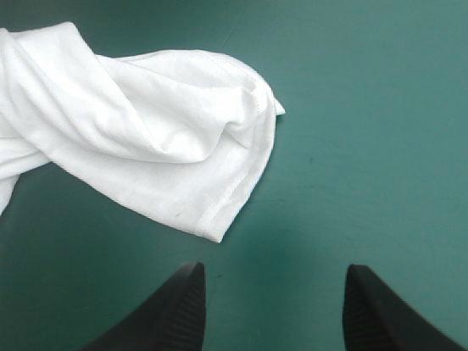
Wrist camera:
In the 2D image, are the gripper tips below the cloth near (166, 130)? Yes.
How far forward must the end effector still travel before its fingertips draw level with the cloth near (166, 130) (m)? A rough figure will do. Around 0.19m.
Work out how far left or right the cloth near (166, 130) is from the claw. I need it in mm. 76mm left.
